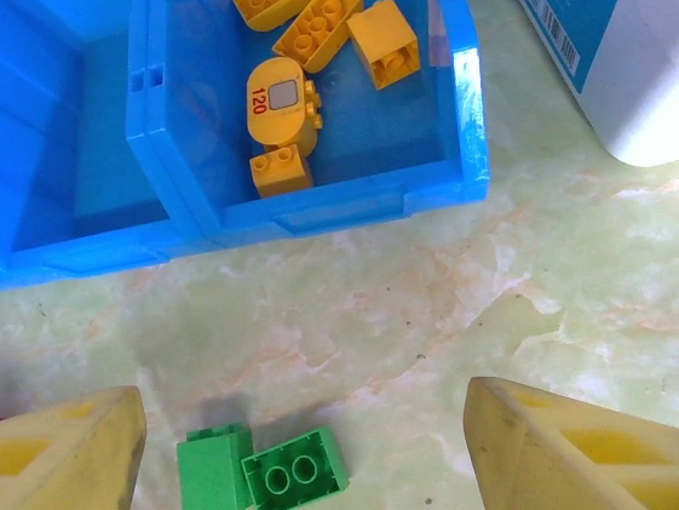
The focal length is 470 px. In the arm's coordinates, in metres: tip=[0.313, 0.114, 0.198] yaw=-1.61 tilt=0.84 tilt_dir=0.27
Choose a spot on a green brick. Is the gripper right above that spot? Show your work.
Green brick: pixel (212, 452)
Where the gripper would land: (412, 397)
Gap right in the image ~ -0.103 m
Gap up in the image ~ -0.026 m
Image right, in the arm's axes = (cos(yaw), sin(yaw)) = (cos(-1.61), sin(-1.61)) = (-0.039, -0.999)
Image up, in the arm's axes = (-sin(yaw), cos(yaw)) = (0.999, -0.039)
Move = gap right * image right + gap up * image up = -0.103 * (-0.039, -0.999) + (-0.026) * (0.999, -0.039) = (-0.022, 0.104) m
Goal = tip + move = (0.313, 0.114) + (-0.022, 0.104) = (0.291, 0.218) m
Distance to move = sqrt((-0.022)**2 + 0.104**2) = 0.106 m
Lined up (within 0.02 m)? 0.106 >= 0.02, so no
